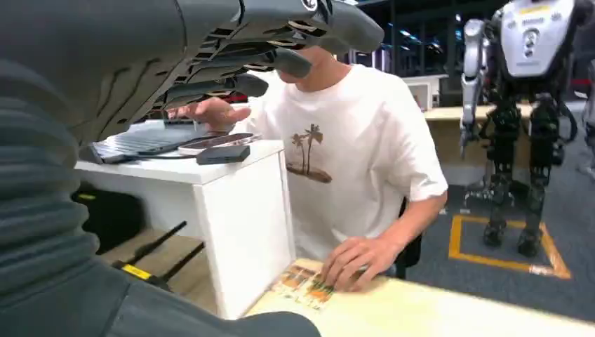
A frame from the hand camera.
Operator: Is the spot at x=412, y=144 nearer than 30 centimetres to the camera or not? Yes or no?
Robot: no
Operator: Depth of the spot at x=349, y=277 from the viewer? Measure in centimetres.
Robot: 53.0 centimetres
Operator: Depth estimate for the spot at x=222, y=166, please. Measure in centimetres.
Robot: 45.1 centimetres
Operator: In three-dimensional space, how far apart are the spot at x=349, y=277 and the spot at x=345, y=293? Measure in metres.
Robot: 0.031 metres
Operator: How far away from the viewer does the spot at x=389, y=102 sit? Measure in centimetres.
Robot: 66.8 centimetres
